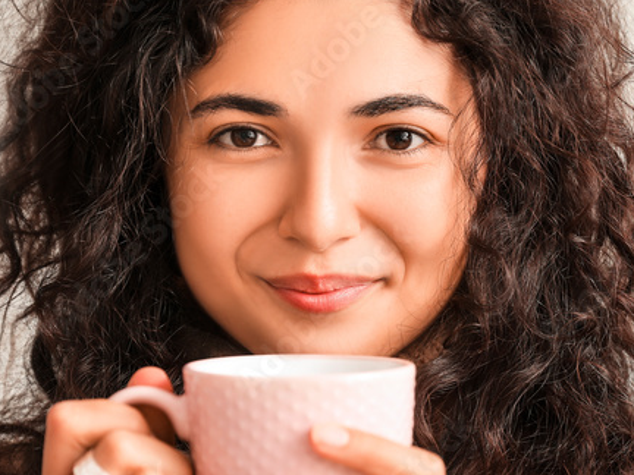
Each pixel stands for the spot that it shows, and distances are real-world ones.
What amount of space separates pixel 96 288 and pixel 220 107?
23 cm

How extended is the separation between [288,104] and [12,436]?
421mm

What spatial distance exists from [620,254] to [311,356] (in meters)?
0.42

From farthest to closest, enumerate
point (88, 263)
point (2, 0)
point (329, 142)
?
point (2, 0), point (88, 263), point (329, 142)

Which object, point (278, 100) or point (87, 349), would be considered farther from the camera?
point (87, 349)

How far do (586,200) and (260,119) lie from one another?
1.00ft

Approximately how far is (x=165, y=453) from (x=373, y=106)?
0.30 m

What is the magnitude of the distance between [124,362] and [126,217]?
13 cm

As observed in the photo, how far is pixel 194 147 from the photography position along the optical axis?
0.89m

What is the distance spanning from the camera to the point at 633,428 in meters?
0.95

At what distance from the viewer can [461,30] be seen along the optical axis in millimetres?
899

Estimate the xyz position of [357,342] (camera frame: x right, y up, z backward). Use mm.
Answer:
(31, -81, -879)

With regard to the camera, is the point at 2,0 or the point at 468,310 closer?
the point at 468,310

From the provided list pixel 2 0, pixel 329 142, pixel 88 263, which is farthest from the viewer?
pixel 2 0

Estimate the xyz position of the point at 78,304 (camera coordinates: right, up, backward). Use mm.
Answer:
(-202, -58, -1004)

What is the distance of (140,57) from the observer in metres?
0.94

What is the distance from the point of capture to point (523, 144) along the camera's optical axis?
935mm

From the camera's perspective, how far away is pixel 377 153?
0.85m

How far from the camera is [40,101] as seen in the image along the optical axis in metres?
1.06

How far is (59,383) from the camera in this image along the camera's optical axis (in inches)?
39.5

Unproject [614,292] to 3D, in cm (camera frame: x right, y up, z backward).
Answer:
(26, -5, -99)

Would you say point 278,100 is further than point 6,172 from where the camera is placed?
No

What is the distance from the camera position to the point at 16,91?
3.56 ft
